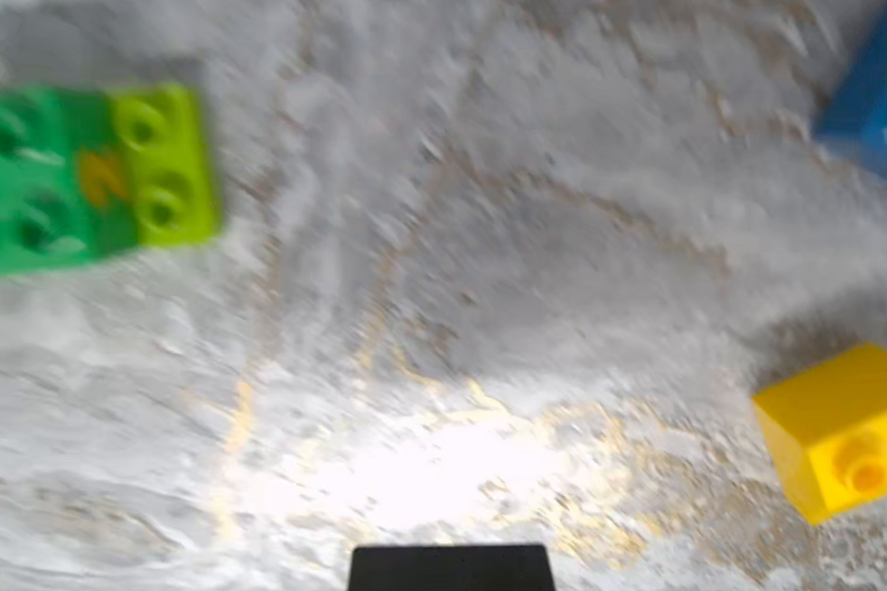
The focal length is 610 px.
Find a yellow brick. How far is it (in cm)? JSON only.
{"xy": [860, 421], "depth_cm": 13.0}
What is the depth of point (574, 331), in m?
0.153
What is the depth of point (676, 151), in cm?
14.1
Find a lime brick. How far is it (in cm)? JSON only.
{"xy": [155, 114], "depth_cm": 12.8}
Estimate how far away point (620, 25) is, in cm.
13.3
